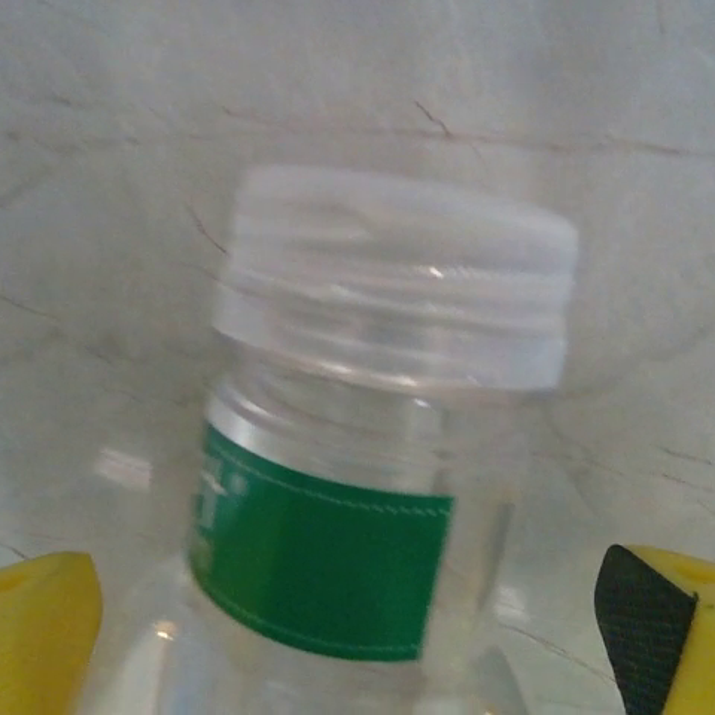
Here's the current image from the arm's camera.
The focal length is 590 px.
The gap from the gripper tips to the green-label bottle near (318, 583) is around 3.7 cm.
